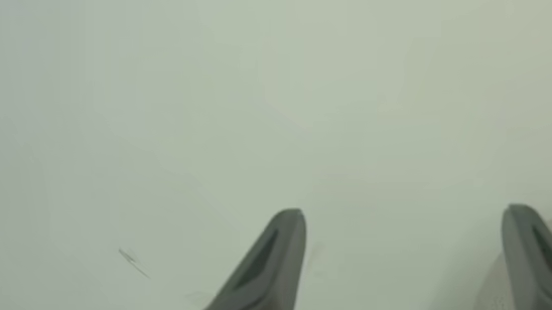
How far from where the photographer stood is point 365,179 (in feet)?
1.842

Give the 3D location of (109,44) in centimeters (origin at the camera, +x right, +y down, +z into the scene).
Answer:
(-16.8, -11.3, 57.6)

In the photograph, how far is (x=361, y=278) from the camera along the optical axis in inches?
24.80

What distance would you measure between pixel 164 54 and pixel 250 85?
0.304 feet

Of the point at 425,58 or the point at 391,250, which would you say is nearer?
the point at 425,58

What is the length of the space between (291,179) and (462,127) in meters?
0.204

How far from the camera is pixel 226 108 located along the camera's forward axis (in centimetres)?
57.0

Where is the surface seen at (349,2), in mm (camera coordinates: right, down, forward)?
(70, -143, 479)

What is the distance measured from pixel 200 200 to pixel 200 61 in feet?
0.577

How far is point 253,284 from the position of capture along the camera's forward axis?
0.282 ft

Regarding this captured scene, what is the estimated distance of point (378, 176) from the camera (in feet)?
1.818

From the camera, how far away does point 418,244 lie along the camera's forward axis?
58.1cm

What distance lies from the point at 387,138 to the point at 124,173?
0.325 m

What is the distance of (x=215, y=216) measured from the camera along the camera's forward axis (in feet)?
2.117

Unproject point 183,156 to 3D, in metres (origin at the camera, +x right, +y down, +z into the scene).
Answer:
(-0.103, 0.003, 0.616)

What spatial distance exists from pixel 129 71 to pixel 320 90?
0.208m

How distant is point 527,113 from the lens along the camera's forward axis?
0.471 metres

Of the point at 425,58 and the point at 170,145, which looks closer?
the point at 425,58

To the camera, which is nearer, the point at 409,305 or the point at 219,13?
the point at 219,13

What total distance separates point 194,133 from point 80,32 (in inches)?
5.94

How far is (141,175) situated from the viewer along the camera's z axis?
0.646 m
